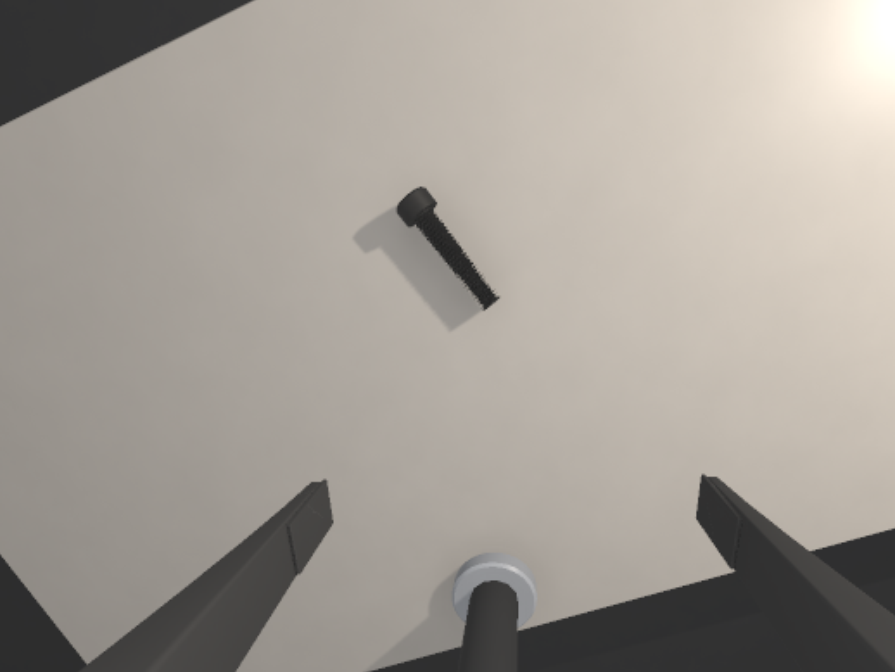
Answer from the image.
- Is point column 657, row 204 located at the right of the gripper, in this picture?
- yep
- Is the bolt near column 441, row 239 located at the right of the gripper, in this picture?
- nope
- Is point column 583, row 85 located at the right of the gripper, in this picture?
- yep
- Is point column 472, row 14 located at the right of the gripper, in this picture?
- nope
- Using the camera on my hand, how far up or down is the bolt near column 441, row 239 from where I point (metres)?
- 0.072 m up
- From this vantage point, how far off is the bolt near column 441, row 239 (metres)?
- approximately 0.378 m
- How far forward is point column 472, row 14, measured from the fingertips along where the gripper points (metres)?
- approximately 0.315 m
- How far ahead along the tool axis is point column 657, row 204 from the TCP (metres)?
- approximately 0.307 m
